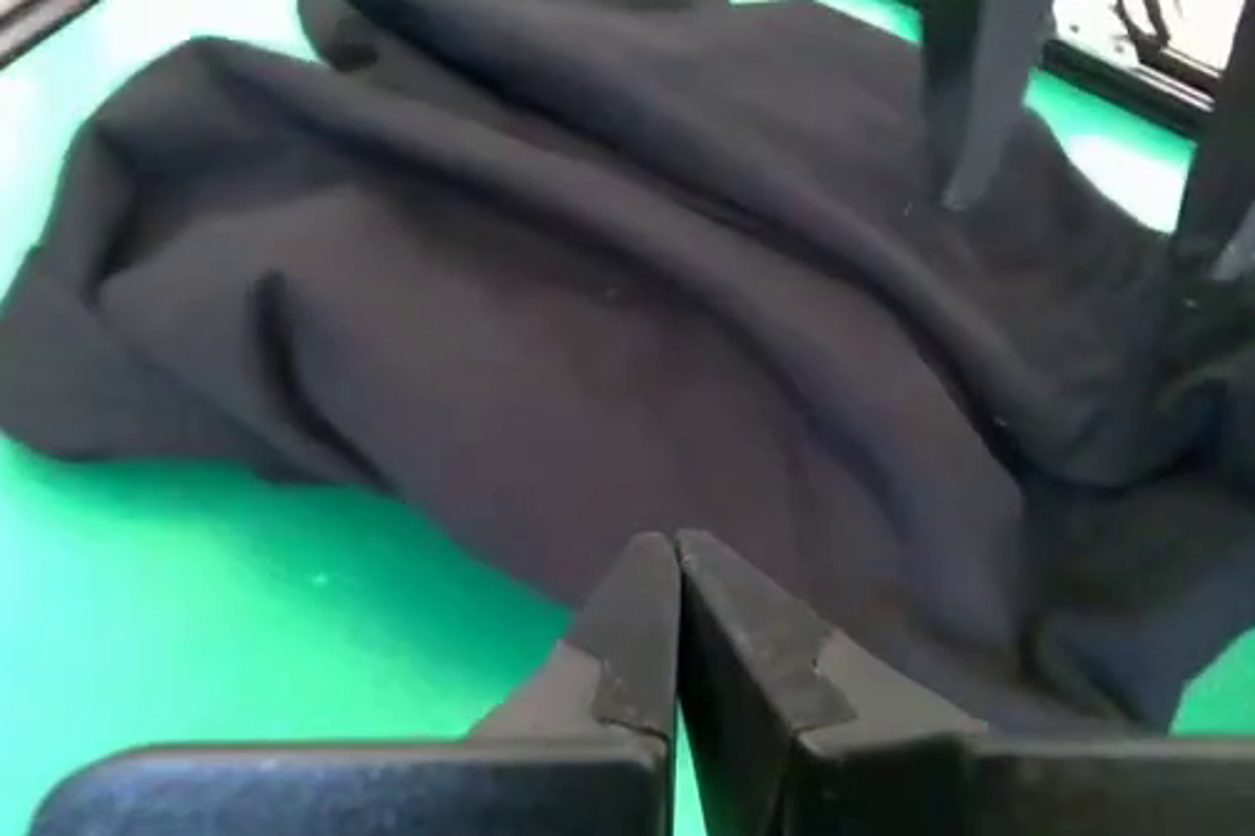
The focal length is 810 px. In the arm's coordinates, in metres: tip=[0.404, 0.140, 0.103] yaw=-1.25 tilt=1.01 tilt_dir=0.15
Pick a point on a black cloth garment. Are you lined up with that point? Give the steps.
Black cloth garment: pixel (530, 270)
Going straight down, the gripper lands at: (511, 769)
Error right in the picture ≈ -0.013 m (as if seen from straight overhead; perspective puts the point's pixel right of the landing spot)
Error up in the picture ≈ 0.097 m
Picture right, in the arm's axes = (cos(yaw), sin(yaw)) = (cos(-1.25), sin(-1.25)) = (0.315, -0.949)
Picture up, in the arm's axes = (-sin(yaw), cos(yaw)) = (0.949, 0.315)
Move = error right × picture right + error up × picture up = -0.013 × (0.315, -0.949) + 0.097 × (0.949, 0.315) = (0.088, 0.043) m
New position = tip + move = (0.404, 0.140) + (0.088, 0.043) = (0.492, 0.183) m
Length of the move = √(0.088² + 0.043²) = 0.098 m
Lined up (within 0.02 m)? 0.098 ≥ 0.02, so no
